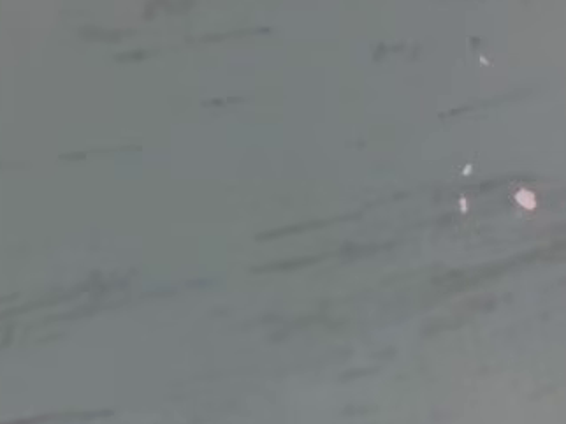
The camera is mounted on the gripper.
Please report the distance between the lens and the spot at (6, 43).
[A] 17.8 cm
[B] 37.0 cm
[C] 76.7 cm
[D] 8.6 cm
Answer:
B
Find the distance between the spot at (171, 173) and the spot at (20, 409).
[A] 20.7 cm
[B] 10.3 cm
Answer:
B
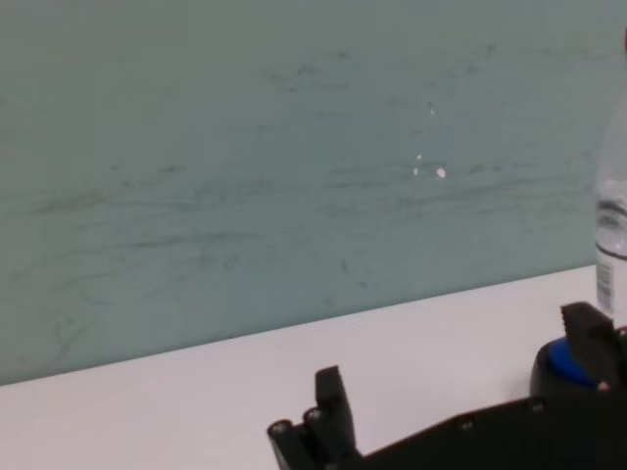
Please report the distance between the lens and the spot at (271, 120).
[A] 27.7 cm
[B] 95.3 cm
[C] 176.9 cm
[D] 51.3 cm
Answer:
D
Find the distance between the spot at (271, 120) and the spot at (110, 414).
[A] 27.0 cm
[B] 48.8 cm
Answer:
A
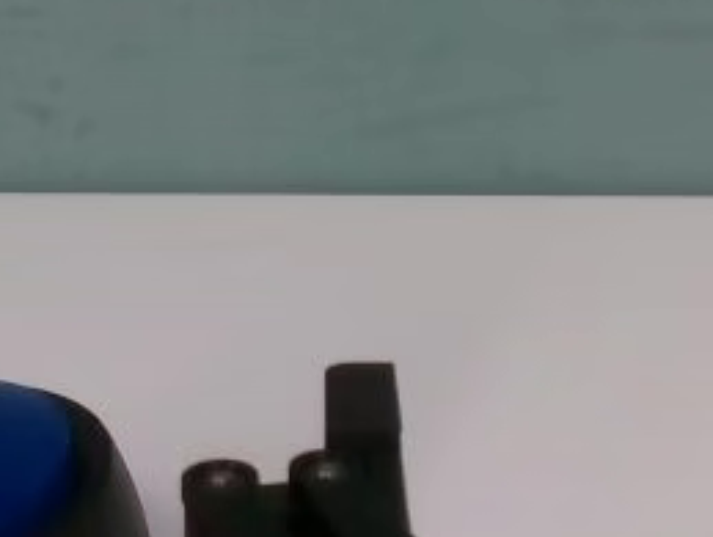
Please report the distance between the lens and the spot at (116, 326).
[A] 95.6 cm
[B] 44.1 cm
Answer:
B
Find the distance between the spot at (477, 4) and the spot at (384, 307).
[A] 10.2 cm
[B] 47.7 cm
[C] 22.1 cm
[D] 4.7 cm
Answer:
A
